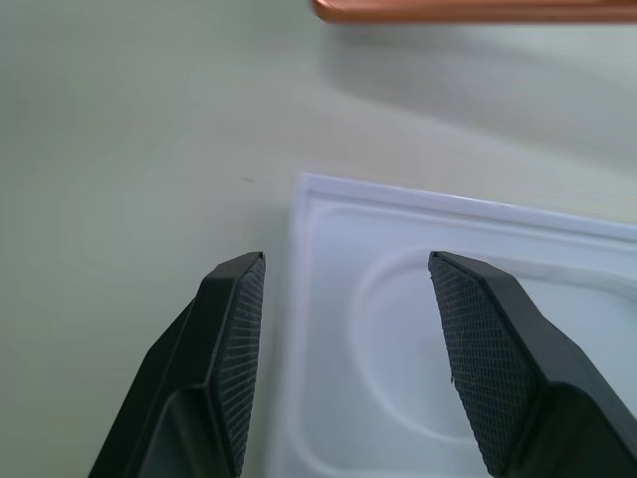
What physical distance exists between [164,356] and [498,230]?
0.467ft

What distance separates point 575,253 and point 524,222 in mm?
25

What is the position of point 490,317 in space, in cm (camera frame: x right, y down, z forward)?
(3.1, 1.4, 6.9)

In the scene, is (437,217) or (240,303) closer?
(240,303)

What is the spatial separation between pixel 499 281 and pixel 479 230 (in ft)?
0.304

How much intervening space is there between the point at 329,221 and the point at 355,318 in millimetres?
39

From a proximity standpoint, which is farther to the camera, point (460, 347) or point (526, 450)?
point (460, 347)

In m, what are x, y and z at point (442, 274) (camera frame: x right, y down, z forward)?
(0.031, 0.009, 0.094)

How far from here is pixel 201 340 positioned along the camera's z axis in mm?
63

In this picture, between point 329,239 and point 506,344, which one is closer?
point 506,344

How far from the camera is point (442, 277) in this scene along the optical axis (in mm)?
95

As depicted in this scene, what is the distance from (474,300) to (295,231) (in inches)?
3.04

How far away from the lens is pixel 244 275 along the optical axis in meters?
0.078

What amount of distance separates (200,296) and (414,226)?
0.104m

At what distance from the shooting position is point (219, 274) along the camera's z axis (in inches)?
3.05

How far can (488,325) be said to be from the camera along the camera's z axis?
0.228ft

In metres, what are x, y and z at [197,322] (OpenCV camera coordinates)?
(-0.019, 0.014, 0.066)

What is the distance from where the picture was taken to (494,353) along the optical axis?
0.067 meters

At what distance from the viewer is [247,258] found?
0.326 feet

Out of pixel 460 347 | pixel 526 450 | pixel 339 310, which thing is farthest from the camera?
pixel 339 310

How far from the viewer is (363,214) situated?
0.499ft

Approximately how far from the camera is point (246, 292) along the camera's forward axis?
7.8 cm

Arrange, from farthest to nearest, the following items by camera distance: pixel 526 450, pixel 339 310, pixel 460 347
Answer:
pixel 339 310, pixel 460 347, pixel 526 450
